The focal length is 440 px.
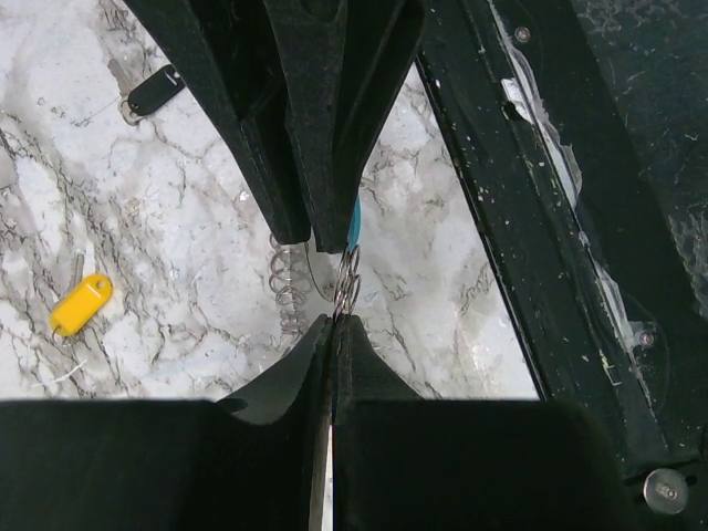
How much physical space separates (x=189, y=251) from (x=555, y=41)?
314 mm

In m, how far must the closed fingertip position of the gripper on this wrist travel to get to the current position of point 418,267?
0.167

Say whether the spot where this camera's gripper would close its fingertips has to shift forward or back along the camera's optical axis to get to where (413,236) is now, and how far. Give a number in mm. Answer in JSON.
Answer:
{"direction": "forward", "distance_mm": 161}

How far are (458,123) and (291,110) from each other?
0.247m

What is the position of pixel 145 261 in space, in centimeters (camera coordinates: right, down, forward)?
(-15.0, -0.7, 30.4)

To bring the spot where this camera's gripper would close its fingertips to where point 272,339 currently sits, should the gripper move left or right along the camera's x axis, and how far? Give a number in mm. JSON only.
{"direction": "left", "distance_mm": 52}

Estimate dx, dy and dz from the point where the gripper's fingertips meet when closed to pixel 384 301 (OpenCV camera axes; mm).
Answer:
(26, 3, 155)

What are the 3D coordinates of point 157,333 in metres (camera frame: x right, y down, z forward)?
(-0.139, 0.043, 0.298)

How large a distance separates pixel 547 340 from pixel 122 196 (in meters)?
0.319

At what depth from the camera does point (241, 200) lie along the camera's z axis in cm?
31.0

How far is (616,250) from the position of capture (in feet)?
1.012

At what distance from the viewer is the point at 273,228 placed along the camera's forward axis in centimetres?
13.6

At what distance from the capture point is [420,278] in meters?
0.306

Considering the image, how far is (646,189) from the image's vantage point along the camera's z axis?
1.031 ft

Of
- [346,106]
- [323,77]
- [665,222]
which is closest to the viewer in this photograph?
[323,77]

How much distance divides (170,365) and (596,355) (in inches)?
11.67

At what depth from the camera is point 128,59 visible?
32.1cm

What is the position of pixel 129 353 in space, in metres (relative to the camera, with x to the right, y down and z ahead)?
(-0.157, 0.056, 0.297)

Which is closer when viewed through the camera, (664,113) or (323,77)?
(323,77)

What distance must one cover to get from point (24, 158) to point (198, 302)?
0.167 metres

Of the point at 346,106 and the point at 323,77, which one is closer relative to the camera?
the point at 323,77

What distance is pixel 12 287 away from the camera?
30.0 cm

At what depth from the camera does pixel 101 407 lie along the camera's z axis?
0.109 feet

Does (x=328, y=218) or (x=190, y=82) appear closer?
(x=190, y=82)

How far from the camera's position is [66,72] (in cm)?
31.9

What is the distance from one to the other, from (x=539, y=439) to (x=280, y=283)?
281mm

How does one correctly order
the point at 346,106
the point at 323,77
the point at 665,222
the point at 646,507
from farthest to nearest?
the point at 665,222 → the point at 646,507 → the point at 346,106 → the point at 323,77
